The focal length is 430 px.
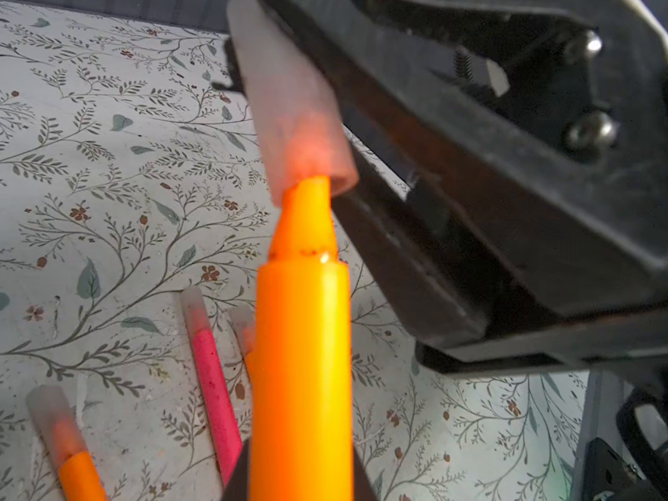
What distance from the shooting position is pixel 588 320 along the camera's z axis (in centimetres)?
8.2

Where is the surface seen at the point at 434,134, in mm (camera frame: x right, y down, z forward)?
(16, -18, 70)

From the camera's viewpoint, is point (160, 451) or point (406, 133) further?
point (160, 451)

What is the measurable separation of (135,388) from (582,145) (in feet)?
0.837

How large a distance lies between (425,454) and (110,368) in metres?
0.234

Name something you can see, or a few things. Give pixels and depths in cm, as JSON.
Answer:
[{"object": "orange pen", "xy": [301, 395], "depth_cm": 6.4}, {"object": "pale pen cap", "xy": [288, 110], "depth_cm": 7.2}]

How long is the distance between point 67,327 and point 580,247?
0.896 feet

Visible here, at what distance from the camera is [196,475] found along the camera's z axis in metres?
0.244

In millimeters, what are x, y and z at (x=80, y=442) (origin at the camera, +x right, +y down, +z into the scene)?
(-127, 88, 210)

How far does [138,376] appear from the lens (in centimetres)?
25.8

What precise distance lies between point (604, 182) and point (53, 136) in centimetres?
39.6

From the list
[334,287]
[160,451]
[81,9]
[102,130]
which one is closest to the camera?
[334,287]

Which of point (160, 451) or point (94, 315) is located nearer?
point (160, 451)

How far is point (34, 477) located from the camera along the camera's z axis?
0.660 ft

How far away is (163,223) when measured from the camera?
0.346 meters

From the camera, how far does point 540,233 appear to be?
0.073 m

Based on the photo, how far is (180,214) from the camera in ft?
1.192

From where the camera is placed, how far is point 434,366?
137 millimetres
